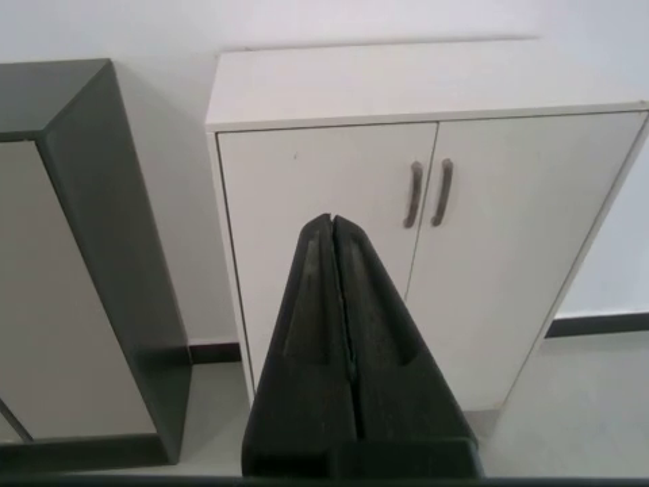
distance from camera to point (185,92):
31.4 in
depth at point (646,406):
48.3 in
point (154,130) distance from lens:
32.9 in
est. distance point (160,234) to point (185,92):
13.1 in
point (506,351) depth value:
34.7 in
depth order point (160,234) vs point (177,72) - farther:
point (160,234)
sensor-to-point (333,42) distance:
30.6 in
